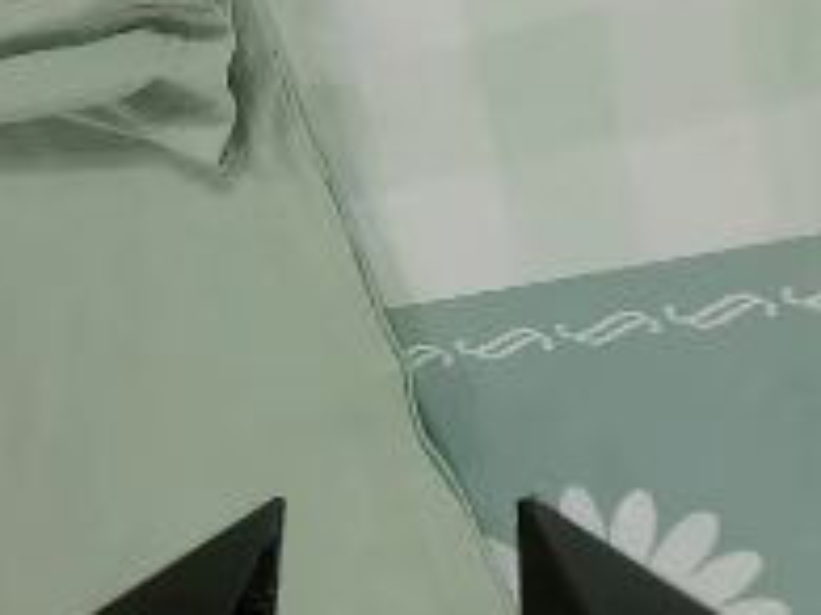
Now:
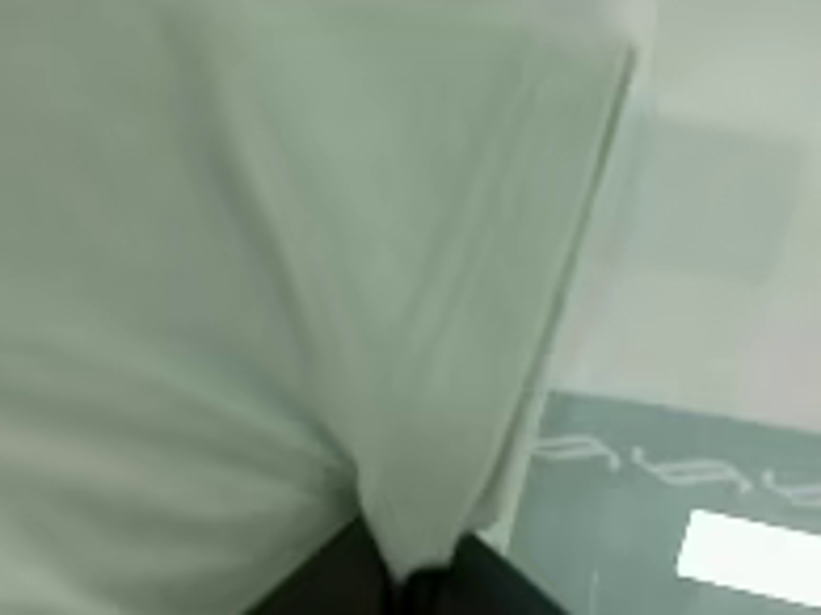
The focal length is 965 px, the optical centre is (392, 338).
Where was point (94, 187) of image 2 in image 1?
out of view
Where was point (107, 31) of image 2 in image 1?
out of view
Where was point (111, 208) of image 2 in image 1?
out of view
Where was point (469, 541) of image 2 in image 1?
on the gripper
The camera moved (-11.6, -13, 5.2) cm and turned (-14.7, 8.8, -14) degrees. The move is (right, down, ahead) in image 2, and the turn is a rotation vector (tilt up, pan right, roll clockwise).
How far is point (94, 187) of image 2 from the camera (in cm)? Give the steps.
In image 1: out of view, so can't triangulate
Depth ~ 28.5 cm
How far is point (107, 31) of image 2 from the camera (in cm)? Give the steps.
In image 1: out of view, so can't triangulate
Depth ~ 27.0 cm
